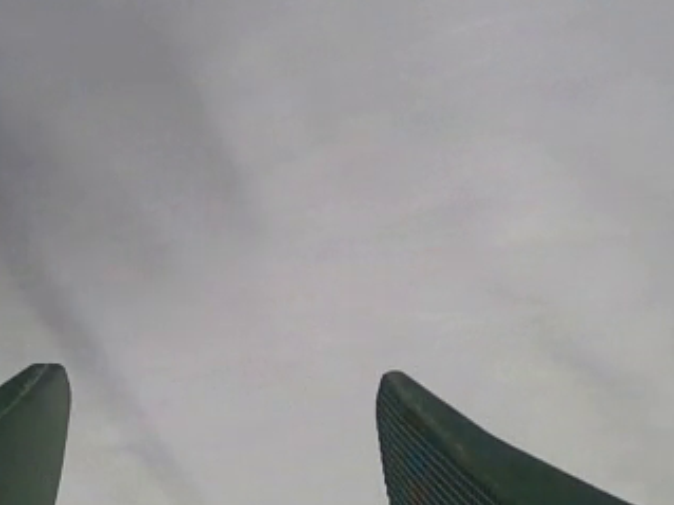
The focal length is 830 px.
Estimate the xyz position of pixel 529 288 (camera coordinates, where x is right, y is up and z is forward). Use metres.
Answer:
(0.051, -0.010, 0.234)

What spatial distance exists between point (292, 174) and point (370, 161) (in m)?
0.019

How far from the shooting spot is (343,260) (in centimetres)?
21.3

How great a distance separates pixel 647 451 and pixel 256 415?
0.132 m

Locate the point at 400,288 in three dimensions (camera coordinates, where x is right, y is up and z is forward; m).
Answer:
(0.016, -0.010, 0.222)

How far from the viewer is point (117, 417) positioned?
21.4 cm

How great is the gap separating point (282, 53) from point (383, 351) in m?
0.087

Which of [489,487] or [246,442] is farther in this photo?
[246,442]

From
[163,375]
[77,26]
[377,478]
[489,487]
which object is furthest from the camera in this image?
[377,478]

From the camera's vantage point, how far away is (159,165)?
0.188 m

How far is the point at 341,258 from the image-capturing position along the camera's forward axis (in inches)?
8.38

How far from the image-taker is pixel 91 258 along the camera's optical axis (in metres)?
0.193

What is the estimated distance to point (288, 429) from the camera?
0.762 feet

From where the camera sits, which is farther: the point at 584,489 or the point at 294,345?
the point at 294,345

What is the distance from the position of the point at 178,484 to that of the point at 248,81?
0.116 m

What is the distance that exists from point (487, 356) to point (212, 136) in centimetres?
10.3

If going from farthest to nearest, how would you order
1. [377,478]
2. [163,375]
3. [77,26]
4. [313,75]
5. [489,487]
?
[377,478] > [163,375] > [313,75] > [77,26] > [489,487]

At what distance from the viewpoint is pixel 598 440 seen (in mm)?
269

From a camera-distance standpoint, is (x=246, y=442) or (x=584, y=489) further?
(x=246, y=442)

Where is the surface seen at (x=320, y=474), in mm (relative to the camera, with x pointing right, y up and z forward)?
(-5, -65, 243)

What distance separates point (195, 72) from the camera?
7.13 inches

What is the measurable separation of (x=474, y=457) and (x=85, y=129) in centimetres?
11.7

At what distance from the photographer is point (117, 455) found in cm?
21.9
